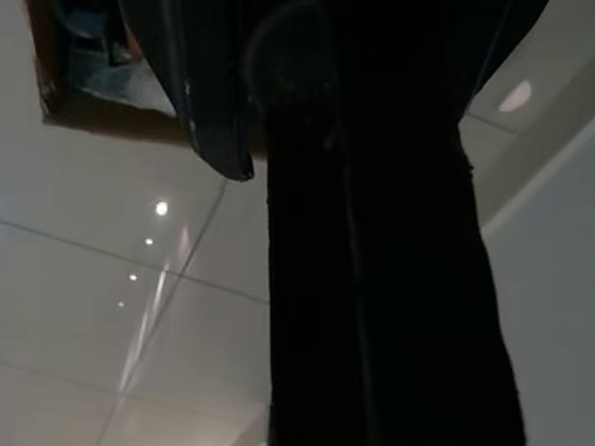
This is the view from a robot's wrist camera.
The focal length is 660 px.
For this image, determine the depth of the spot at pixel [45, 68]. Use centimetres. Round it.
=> 71
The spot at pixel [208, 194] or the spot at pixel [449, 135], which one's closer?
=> spot at pixel [449, 135]
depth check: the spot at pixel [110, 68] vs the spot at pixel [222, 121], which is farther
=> spot at pixel [110, 68]
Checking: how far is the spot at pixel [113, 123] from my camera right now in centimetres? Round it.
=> 75
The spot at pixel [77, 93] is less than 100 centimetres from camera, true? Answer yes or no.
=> yes
